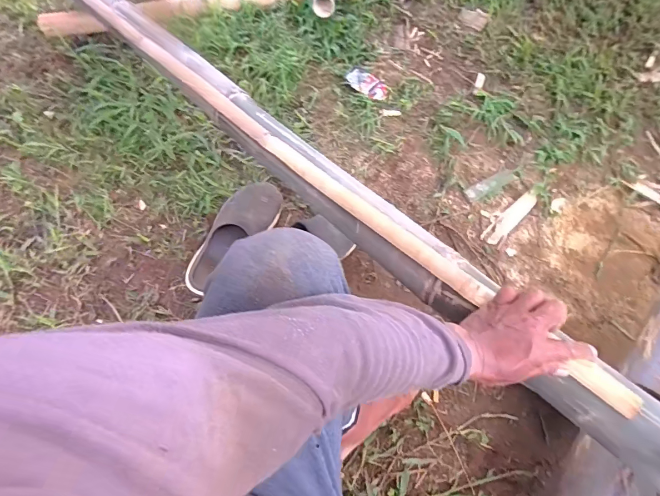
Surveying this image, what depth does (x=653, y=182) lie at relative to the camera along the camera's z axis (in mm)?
906

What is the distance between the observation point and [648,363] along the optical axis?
0.561 metres

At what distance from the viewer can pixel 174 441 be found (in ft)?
0.454

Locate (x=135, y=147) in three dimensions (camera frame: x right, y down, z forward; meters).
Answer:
(-0.500, -0.258, 0.963)

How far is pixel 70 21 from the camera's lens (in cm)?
115.4

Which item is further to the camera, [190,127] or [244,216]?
[190,127]

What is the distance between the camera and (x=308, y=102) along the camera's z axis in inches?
40.72

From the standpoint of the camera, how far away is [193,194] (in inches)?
34.96

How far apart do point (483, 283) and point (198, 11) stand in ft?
3.733

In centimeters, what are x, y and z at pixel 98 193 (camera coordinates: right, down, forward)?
(-56.0, -13.1, 90.4)

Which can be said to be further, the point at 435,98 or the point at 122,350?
the point at 435,98

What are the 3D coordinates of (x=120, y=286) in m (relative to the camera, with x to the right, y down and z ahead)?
(-0.441, 0.080, 0.787)

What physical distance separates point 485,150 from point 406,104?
23.7 cm

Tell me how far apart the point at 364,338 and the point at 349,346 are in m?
0.016

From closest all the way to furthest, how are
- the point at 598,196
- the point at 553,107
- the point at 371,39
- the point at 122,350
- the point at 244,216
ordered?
the point at 122,350
the point at 244,216
the point at 598,196
the point at 553,107
the point at 371,39

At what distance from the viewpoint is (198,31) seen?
110.0cm

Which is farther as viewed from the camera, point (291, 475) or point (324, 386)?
point (291, 475)

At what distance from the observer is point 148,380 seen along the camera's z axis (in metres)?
0.143

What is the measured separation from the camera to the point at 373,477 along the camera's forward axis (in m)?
0.612

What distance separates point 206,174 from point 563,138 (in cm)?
90.1

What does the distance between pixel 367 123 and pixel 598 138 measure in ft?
1.930

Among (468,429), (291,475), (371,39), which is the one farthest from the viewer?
(371,39)

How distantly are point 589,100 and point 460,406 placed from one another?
887 millimetres
